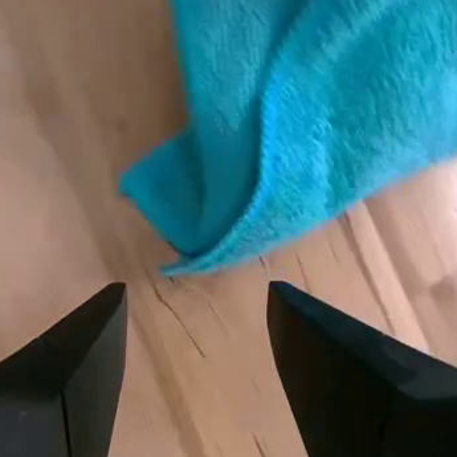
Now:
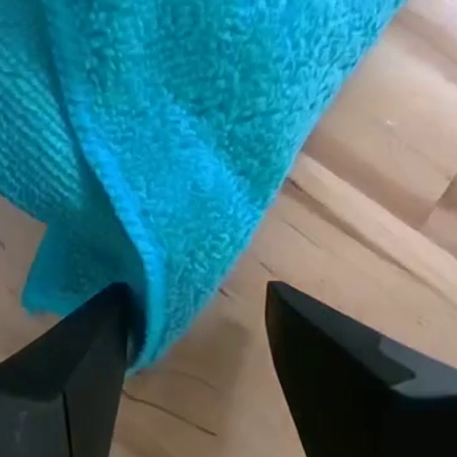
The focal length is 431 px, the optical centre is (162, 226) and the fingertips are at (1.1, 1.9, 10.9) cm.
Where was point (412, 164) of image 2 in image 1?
[426, 253]
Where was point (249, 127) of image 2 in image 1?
[358, 153]
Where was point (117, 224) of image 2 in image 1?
[255, 153]
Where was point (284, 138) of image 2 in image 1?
[372, 176]
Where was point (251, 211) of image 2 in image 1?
[323, 210]
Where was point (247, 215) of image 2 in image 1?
[321, 215]
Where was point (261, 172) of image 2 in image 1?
[343, 188]
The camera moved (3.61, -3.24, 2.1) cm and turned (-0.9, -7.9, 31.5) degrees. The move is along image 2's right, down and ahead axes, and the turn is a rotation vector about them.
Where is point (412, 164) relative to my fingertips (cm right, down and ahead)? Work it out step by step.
Match in image 1: (426, 253)
Lens distortion: small
Without the rotation = (426, 253) rotated by (0.9, 7.9, -31.5) degrees = (483, 75)
Parallax in y = 75 - 164 = -89 px
Pixels from centre = 75 - 226 = -151 px
Depth = (focal length · move down - pixels from centre · move ahead) / parallax = (431 · (-3.24) - (-151) · 2.1) / (-89) = (-1396.44 - (-317.1)) / (-89) = -1079.34 / (-89) = 12.1 cm
Right of the camera = (x - centre x) · depth / focal length = (412 - 162) · 12.1 / 431 = 7.0 cm
Down from the camera = (y - centre y) · depth / focal length = (164 - 226) · 12.1 / 431 = -1.7 cm
Offset = (right, down, depth) - fingertips = (7.0, -1.7, 12.1) - (1.1, 1.9, 10.9) = (5.9, -3.6, 1.2) cm
Would closing now pinch that exact spot? no
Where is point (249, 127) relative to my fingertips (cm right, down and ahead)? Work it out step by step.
Match in image 1: (358, 153)
Lens distortion: small
Without the rotation = (358, 153) rotated by (0.9, 7.9, -31.5) degrees = (357, 26)
Parallax in x = 357 - 249 = 108 px
Pixels from centre = 357 - 162 = 195 px
Depth = (focal length · move right - pixels from centre · move ahead) / parallax = (431 · 3.61 - 195 · 2.1) / 108 = (1555.91 - 409.5) / 108 = 1146.41 / 108 = 10.6 cm
Right of the camera = (x - centre x) · depth / focal length = (249 - 162) · 10.6 / 431 = 2.1 cm
Down from the camera = (y - centre y) · depth / focal length = (127 - 226) · 10.6 / 431 = -2.4 cm
Offset = (right, down, depth) - fingertips = (2.1, -2.4, 10.6) - (1.1, 1.9, 10.9) = (1.0, -4.3, -0.3) cm
Would closing now pinch that exact spot? no
